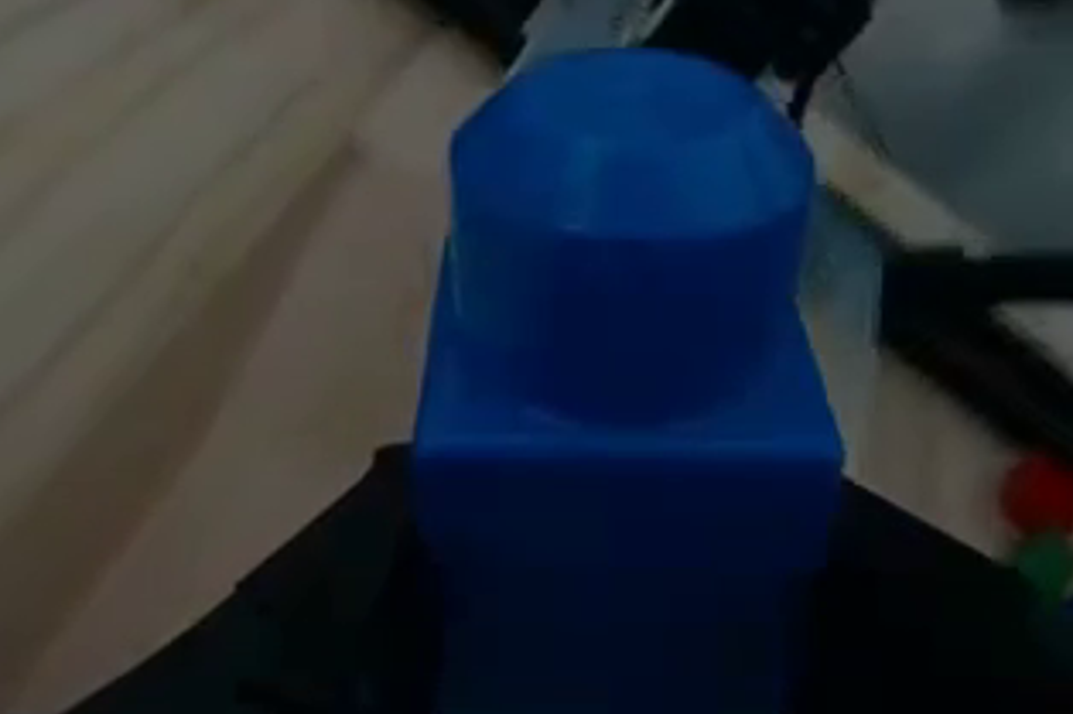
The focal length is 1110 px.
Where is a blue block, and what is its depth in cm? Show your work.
Location: (623, 394)
Edges: (423, 398), (836, 420)
Size in the image = sqrt((836 - 423)**2 + (420 - 398)**2) = 414 px
Actual size ~ 3.1 cm
Distance from the camera = focal length * actual size / size in the image = 1110 * 3.1 / 414 = 8.3 cm
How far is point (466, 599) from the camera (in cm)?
8.8
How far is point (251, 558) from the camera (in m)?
0.330
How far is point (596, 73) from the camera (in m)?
0.083
